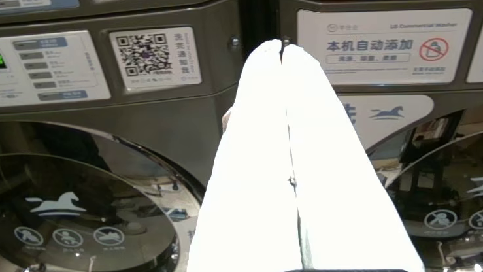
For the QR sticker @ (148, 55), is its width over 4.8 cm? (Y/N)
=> Y
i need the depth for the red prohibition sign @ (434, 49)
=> 52.1 cm
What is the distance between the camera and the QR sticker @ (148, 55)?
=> 54.5 cm
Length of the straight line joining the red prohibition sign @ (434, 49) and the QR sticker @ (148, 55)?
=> 35.3 cm
